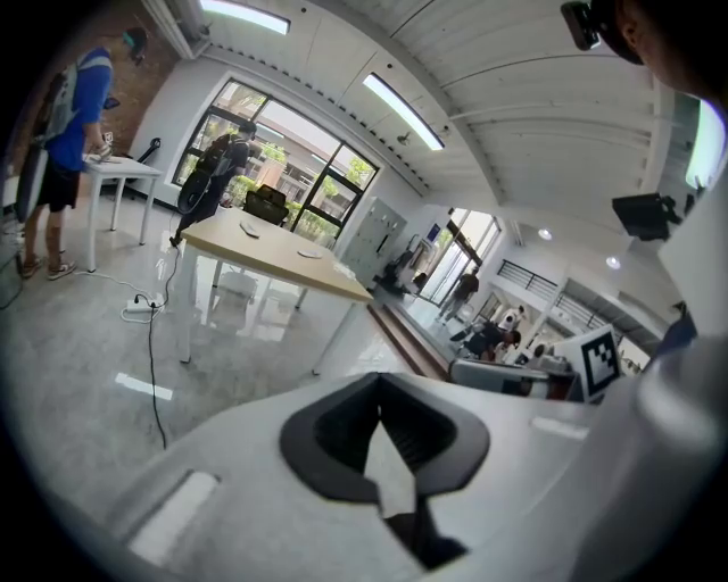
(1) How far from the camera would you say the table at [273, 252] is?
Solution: I'd say 0.78 m.
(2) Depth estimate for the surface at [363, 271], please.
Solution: It's 3.44 m away.
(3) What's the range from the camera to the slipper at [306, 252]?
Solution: 1.08 m from the camera.
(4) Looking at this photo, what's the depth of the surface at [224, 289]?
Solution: About 1.32 m.
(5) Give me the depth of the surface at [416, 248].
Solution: I'd estimate 3.90 m.
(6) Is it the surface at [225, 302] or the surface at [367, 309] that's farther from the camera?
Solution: I think the surface at [367, 309].
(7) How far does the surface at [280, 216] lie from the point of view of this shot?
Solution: Estimated at 1.78 m.
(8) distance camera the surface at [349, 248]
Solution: 3.11 m, roughly.
